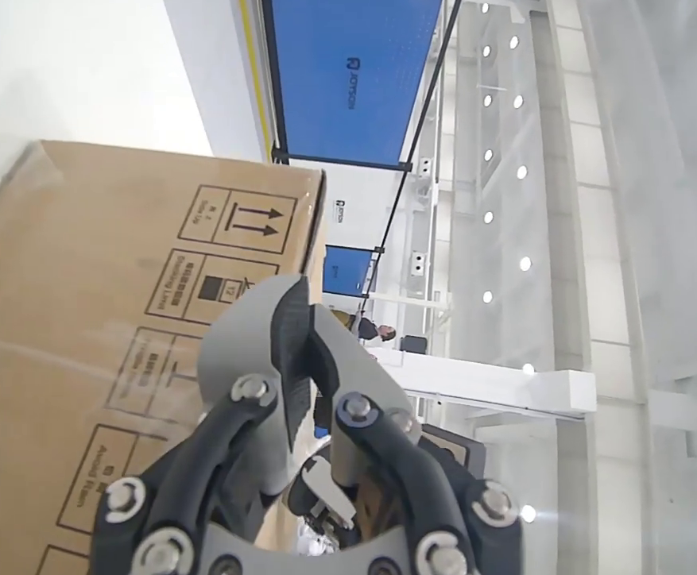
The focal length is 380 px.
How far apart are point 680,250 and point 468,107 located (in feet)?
19.803

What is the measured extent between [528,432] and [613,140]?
6.430m

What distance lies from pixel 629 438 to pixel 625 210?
4499mm

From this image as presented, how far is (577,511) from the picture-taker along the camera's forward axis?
22.247 ft

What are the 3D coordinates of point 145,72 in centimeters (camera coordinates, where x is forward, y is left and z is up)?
(28.7, 16.0, 17.2)

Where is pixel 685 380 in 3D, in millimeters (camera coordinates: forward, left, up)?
(6676, -5739, -1576)

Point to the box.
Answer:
(21,381)

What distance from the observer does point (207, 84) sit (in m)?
1.690

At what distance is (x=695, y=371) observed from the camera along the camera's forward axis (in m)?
6.569

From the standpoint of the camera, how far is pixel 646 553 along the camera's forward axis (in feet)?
19.966

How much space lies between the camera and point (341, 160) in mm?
3170

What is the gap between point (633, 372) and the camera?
7.210 meters

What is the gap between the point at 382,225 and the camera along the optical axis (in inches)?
153.46

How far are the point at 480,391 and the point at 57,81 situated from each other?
7.914 meters

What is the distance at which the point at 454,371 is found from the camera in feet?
24.307

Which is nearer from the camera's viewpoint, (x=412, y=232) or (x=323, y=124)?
(x=323, y=124)

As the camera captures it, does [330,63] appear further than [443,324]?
No

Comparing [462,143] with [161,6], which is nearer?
[161,6]
